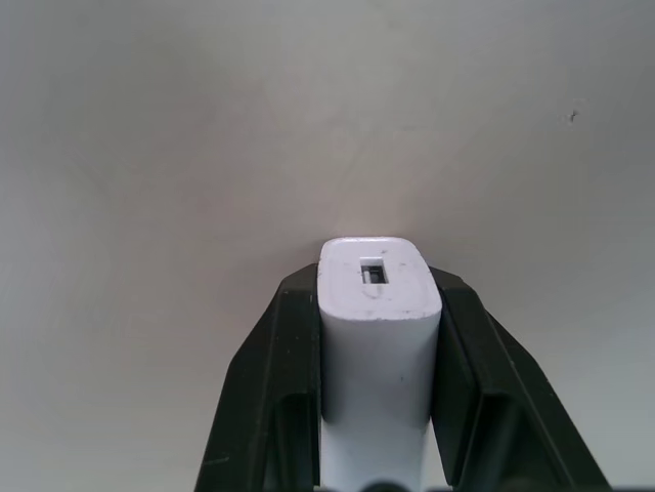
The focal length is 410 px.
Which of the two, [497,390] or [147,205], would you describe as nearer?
[497,390]

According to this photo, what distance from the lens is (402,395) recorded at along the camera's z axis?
0.075 meters

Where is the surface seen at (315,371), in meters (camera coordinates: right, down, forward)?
(-0.002, 0.019, 0.062)

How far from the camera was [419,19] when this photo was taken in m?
0.079

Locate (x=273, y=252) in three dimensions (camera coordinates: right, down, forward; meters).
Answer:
(-0.014, 0.001, 0.100)

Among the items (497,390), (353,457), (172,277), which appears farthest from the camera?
(172,277)

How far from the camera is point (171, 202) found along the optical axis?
9.3 centimetres

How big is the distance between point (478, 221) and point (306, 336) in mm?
54

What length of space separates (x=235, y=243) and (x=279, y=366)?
0.142 ft

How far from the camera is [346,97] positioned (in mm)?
85

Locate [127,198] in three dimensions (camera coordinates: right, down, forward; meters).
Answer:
(-0.047, -0.012, 0.093)

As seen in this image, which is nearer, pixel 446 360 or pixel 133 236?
pixel 446 360

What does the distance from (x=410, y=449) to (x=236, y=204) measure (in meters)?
0.065

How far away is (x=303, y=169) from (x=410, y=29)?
0.036m

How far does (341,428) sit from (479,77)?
3.04 inches

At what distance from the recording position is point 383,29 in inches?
3.12

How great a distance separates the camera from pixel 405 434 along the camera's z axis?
79 mm

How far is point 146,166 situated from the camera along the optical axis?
90mm

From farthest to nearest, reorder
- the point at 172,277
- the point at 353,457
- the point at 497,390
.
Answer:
the point at 172,277 → the point at 353,457 → the point at 497,390

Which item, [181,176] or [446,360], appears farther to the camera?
[181,176]

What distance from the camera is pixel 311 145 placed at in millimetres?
89

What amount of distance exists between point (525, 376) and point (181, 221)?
78 millimetres

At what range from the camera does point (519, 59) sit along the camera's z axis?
0.082 meters
